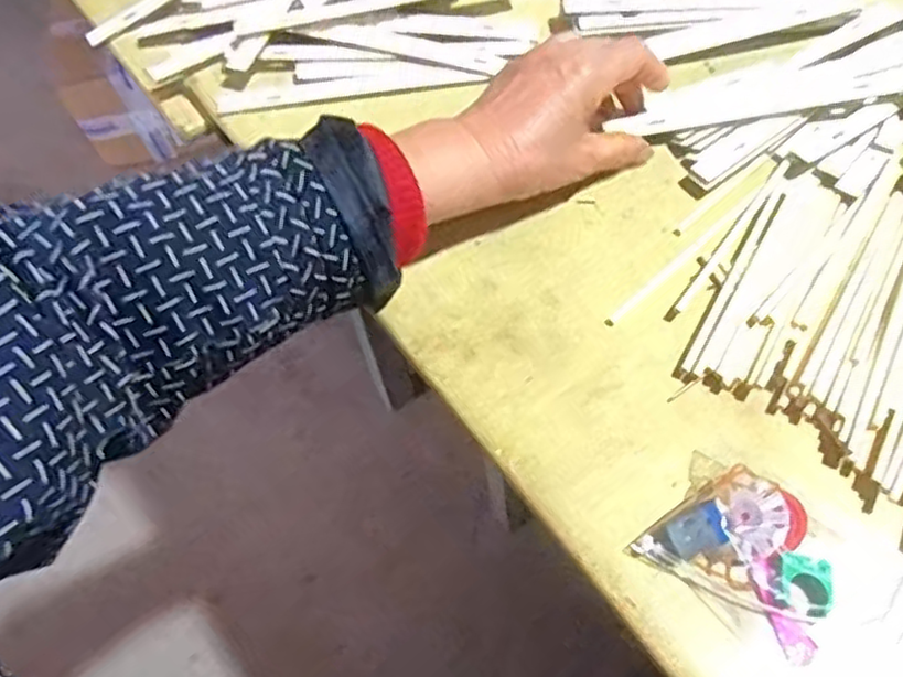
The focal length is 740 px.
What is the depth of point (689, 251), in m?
0.429
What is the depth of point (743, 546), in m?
0.328
